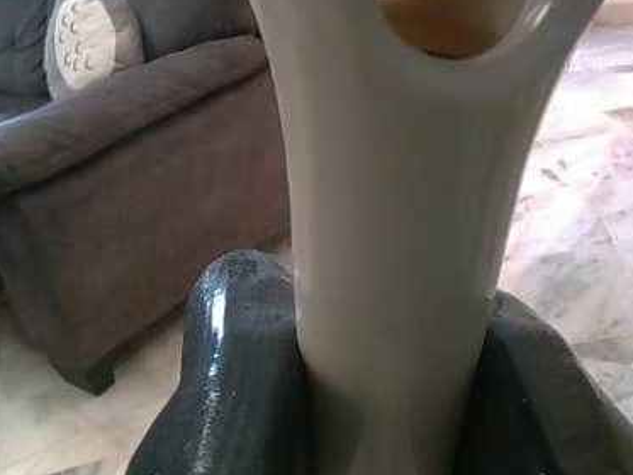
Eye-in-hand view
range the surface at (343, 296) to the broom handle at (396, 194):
13 mm
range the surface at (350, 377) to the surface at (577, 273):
1429 mm
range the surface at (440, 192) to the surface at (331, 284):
14 mm
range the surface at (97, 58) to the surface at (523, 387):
1475 mm
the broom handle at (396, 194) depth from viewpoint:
59 mm
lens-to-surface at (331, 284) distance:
66 mm
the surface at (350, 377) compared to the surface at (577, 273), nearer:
the surface at (350, 377)
